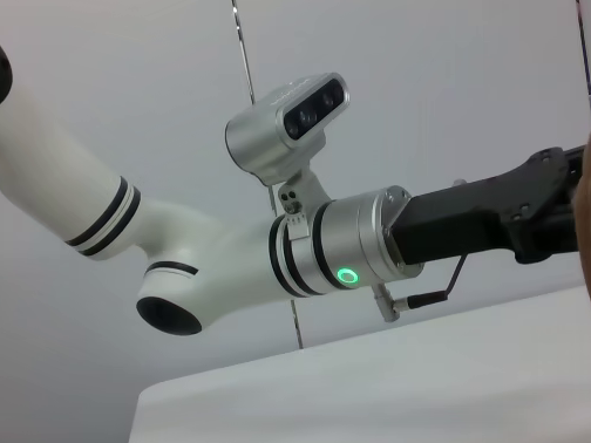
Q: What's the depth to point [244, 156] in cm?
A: In camera coordinates, point [244, 156] has a depth of 45.2 cm.
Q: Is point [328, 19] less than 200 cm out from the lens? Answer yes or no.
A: Yes.
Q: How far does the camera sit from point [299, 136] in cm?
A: Point [299, 136] appears at a camera distance of 44.7 cm.
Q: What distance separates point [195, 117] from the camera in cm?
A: Point [195, 117] has a depth from the camera of 78.9 cm.
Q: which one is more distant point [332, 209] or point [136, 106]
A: Of point [332, 209] and point [136, 106], the camera is farther from point [136, 106].
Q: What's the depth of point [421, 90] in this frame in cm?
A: In this image, the depth of point [421, 90] is roughly 82.3 cm.
